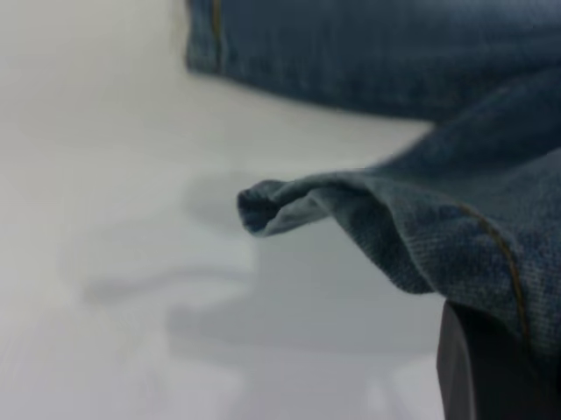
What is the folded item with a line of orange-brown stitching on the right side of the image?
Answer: It is a piece of denim fabric.
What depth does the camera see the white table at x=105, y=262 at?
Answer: Along the camera's viewing axis, the white table at x=105, y=262 is 216 mm out.
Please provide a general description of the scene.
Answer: Blue denim fabric is seen close up above a plain, pale surface, with part of it bunched into folds on the right. Soft shadows fall across the surface, and a dark object is partly visible at the lower right edge. The image is somewhat blurry.
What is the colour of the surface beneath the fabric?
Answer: White or pale grey.
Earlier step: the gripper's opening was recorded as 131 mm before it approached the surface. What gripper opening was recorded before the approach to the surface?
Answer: 131 mm.
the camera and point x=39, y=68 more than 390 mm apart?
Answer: no
